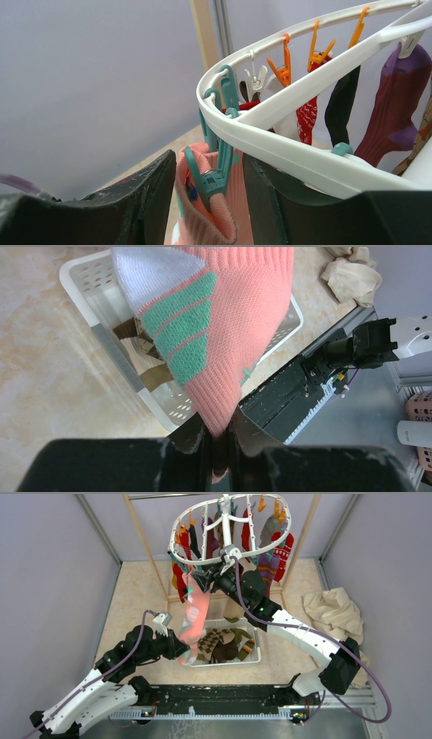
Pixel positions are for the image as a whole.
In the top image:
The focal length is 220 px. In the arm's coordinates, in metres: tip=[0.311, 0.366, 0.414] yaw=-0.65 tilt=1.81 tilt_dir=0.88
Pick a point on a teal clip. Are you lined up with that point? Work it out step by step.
Teal clip: at (224, 153)
Where the gripper would land if lowered vertically: (212, 164)
Error right in the picture ≈ 0.010 m
Error up in the picture ≈ 0.004 m
Picture right, in the arm's axes = (cos(yaw), sin(yaw)) = (cos(-0.65), sin(-0.65)) = (0.796, -0.605)
Picture up, in the arm's axes = (-sin(yaw), cos(yaw)) = (0.605, 0.796)
Move = error right × picture right + error up × picture up = 0.010 × (0.796, -0.605) + 0.004 × (0.605, 0.796) = (0.010, -0.003) m
New position = tip + move = (0.311, 0.366) + (0.010, -0.003) = (0.321, 0.363) m
Length of the move = √(0.010² + (-0.003)²) = 0.010 m
Lined up (within 0.02 m)? 0.010 < 0.02, so yes
